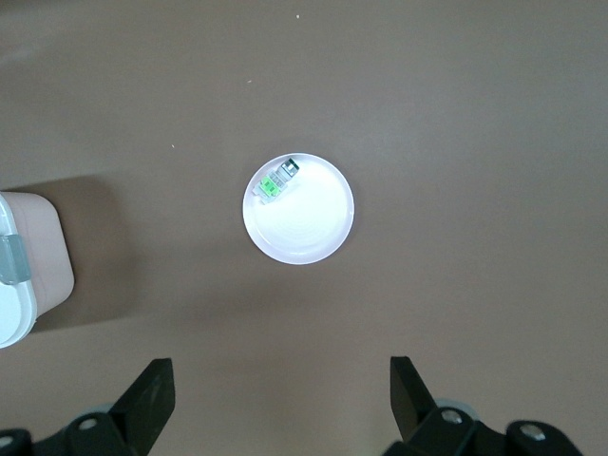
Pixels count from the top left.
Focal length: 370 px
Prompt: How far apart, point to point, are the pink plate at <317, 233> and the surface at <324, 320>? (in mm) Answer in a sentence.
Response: The real-world distance between the pink plate at <317, 233> and the surface at <324, 320> is approximately 157 millimeters.

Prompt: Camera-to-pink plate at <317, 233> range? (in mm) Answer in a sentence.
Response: The estimated depth of the pink plate at <317, 233> from the camera is 627 millimeters.

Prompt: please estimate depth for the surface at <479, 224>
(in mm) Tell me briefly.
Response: The surface at <479, 224> is at a depth of 625 millimeters.

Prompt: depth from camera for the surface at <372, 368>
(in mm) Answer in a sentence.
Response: Seen from the camera, the surface at <372, 368> lies at a depth of 660 millimeters.

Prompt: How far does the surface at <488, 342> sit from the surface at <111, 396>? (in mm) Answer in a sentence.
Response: Measured in 3D, the distance from the surface at <111, 396> to the surface at <488, 342> is 695 millimeters.

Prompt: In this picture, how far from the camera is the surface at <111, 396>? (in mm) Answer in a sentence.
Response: From the lens, the surface at <111, 396> is about 675 millimeters away.

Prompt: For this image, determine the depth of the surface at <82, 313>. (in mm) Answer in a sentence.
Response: Looking through the camera, the surface at <82, 313> is about 657 millimeters away.

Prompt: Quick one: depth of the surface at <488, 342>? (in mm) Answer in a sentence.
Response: The distance from the camera to the surface at <488, 342> comes out to 650 millimeters.

